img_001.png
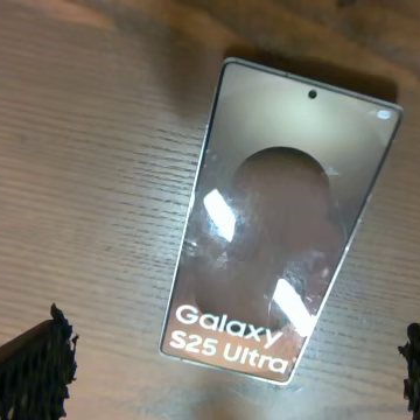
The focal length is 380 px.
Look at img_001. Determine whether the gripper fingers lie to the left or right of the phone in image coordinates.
left
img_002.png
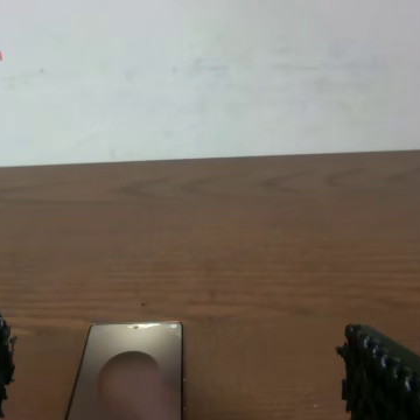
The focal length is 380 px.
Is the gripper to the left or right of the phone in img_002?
right
